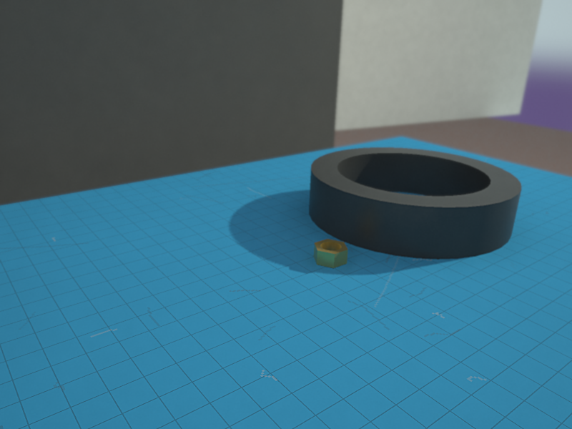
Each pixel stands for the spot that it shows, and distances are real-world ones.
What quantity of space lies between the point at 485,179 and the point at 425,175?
0.041m

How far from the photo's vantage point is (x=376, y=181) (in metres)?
0.287

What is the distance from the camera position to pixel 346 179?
0.230 m

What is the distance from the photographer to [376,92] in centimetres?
415.3

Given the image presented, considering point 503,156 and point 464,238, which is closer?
point 464,238

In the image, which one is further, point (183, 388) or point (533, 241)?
point (533, 241)

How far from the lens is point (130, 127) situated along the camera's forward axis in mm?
384

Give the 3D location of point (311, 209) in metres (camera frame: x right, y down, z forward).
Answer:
(0.013, -0.003, 0.245)

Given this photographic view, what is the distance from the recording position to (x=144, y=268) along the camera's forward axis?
19.3cm

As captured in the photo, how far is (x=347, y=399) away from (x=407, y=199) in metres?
0.102

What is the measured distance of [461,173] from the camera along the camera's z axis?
0.266 m

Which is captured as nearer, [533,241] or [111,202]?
[533,241]

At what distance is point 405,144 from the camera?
41.0 centimetres

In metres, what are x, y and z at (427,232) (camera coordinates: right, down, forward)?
(0.060, 0.008, 0.203)

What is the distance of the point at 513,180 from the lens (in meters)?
0.236

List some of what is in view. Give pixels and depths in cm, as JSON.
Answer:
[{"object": "nut", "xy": [329, 256], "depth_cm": 19.5}]

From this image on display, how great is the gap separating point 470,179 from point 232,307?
0.522 ft

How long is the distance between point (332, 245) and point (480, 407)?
0.093 m
